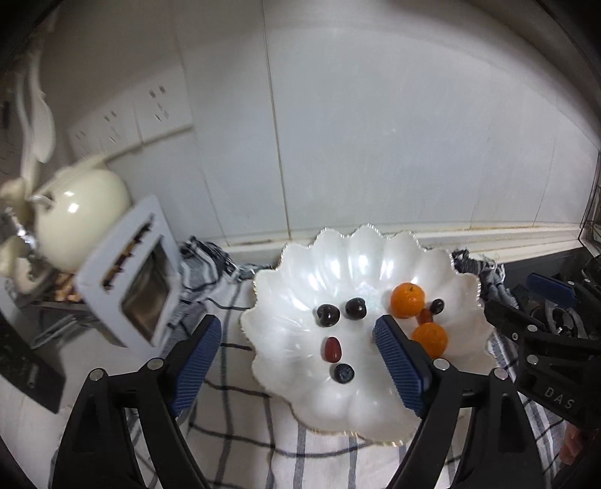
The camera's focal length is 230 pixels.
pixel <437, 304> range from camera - 25.5 cm.
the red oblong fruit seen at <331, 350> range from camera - 23.9 cm.
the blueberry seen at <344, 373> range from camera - 21.7 cm.
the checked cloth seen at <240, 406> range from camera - 20.9 cm.
